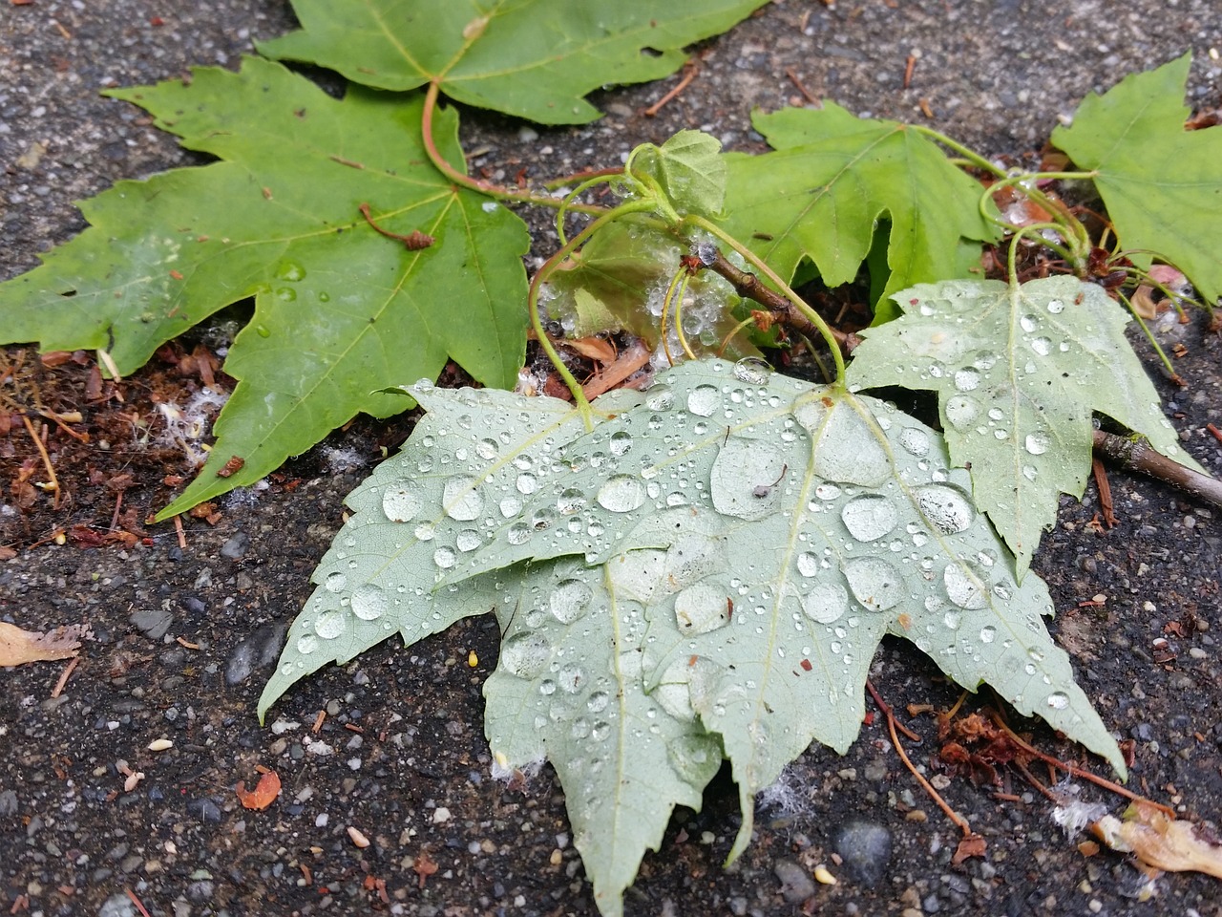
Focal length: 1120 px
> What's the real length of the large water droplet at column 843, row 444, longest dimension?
1.7 centimeters
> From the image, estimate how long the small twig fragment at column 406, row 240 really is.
1.4 centimeters
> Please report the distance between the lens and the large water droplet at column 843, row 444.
16.9 centimeters
